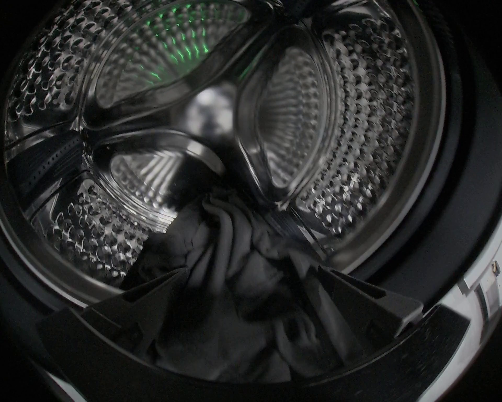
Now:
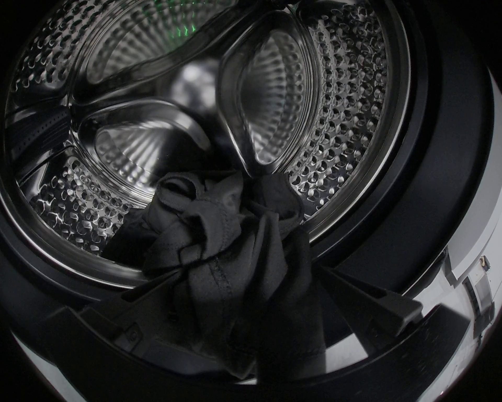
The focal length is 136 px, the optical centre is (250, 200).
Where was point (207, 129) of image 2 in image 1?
[223, 155]
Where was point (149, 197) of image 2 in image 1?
[167, 219]
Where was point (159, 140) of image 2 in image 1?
[174, 165]
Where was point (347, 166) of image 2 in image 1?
[366, 193]
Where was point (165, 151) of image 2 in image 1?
[181, 176]
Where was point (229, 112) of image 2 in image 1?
[247, 137]
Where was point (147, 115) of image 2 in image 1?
[162, 143]
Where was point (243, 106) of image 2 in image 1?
[260, 130]
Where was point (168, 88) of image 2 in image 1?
[182, 113]
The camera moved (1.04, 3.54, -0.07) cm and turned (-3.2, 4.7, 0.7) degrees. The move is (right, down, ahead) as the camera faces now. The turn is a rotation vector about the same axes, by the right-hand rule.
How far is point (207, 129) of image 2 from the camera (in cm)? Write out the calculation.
Same point in image 1: (223, 155)
Lens distortion: too large to triangulate
Depth: about 21.5 cm
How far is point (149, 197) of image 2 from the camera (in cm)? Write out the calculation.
Same point in image 1: (167, 219)
Lens distortion: too large to triangulate
Depth: about 24.1 cm
